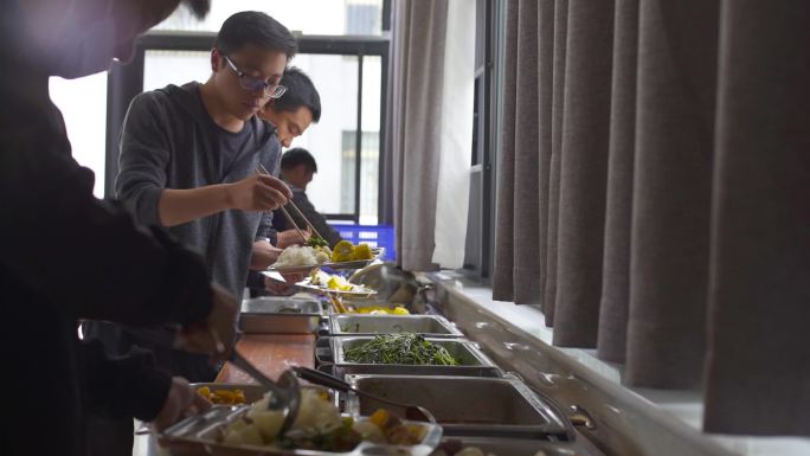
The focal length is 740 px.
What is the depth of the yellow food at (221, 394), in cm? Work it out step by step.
Edges: (197, 392), (245, 396)
True size ≈ 10.1 cm
Size in pixels = √((245 - 197)² + (396 - 392)²) = 48 px
Distance = focal length × true size / size in pixels = 740 × 10.1 / 48 = 155.7 cm
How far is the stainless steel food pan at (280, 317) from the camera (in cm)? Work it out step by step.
Edges: (240, 315), (321, 315)
True size ≈ 30.5 cm
Size in pixels = 321 - 240 = 81 px
Distance = focal length × true size / size in pixels = 740 × 30.5 / 81 = 278.6 cm
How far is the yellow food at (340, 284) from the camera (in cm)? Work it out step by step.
Edges: (328, 279), (353, 289)
True size ≈ 12.0 cm
Size in pixels = √((353 - 328)² + (289 - 279)²) = 27 px
Distance = focal length × true size / size in pixels = 740 × 12.0 / 27 = 328.9 cm
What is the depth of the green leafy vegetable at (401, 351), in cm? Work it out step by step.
Edges: (343, 354), (455, 358)
True size ≈ 30.3 cm
Size in pixels = √((455 - 343)² + (358 - 354)²) = 112 px
Distance = focal length × true size / size in pixels = 740 × 30.3 / 112 = 200.2 cm
